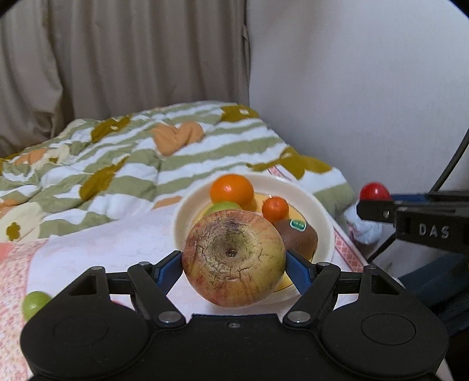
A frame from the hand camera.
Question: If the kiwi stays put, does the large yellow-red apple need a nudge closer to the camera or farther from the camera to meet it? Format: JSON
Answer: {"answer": "farther"}

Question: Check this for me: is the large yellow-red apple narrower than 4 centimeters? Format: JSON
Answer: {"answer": false}

